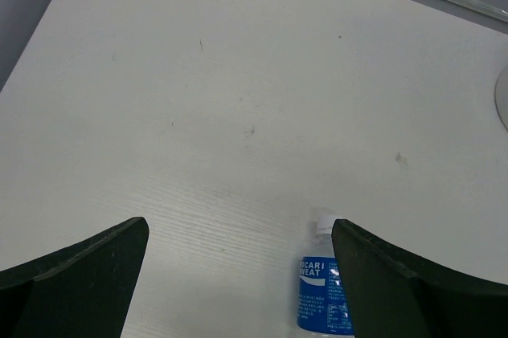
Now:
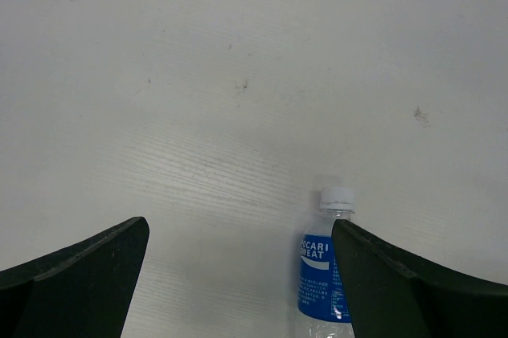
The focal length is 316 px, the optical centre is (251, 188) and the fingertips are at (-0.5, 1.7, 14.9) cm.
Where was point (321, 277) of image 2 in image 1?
[318, 292]
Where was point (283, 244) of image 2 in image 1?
[283, 268]
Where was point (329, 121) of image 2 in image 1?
[323, 162]
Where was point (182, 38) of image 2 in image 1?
[201, 91]
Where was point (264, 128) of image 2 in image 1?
[268, 166]
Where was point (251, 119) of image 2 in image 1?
[257, 158]
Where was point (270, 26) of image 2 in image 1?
[274, 84]
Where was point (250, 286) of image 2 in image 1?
[252, 309]
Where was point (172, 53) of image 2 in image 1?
[192, 103]
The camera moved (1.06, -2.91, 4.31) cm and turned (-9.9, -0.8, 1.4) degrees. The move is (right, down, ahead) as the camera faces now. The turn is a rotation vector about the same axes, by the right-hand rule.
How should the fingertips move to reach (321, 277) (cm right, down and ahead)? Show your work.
Same point in image 1: (318, 292)
Lens distortion: small
Corrected for the turn = (318, 292) rotated by (9.9, 0.8, -1.4) degrees = (322, 233)
Disparity in y = 233 - 277 = -44 px
Pixels from centre = 233 - 188 = 45 px
Depth = (focal length · move down - pixels from centre · move ahead) / disparity = (316 · (-2.91) - 45 · 4.31) / (-44) = (-919.56 - 193.95) / (-44) = -1113.51 / (-44) = 25.3 cm
Right of the camera = (x - centre x) · depth / focal length = (321 - 251) · 25.3 / 316 = 5.6 cm
Down from the camera = (y - centre y) · depth / focal length = (277 - 188) · 25.3 / 316 = 7.1 cm
Offset = (right, down, depth) - fingertips = (5.6, 7.1, 25.3) - (-0.5, 1.7, 14.9) = (6.1, 5.4, 10.4) cm
Between the fingers? no
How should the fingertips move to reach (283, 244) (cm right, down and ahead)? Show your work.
Same point in image 1: (283, 268)
Lens distortion: small
Corrected for the turn = (283, 268) rotated by (9.9, 0.8, -1.4) degrees = (288, 211)
Disparity in y = 211 - 244 = -33 px
Pixels from centre = 211 - 188 = 23 px
Depth = (focal length · move down - pixels from centre · move ahead) / disparity = (316 · (-2.91) - 23 · 4.31) / (-33) = (-919.56 - 99.13) / (-33) = -1018.69 / (-33) = 30.9 cm
Right of the camera = (x - centre x) · depth / focal length = (283 - 251) · 30.9 / 316 = 3.1 cm
Down from the camera = (y - centre y) · depth / focal length = (244 - 188) · 30.9 / 316 = 5.5 cm
Offset = (right, down, depth) - fingertips = (3.1, 5.5, 30.9) - (-0.5, 1.7, 14.9) = (3.6, 3.8, 16.0) cm
Between the fingers? no
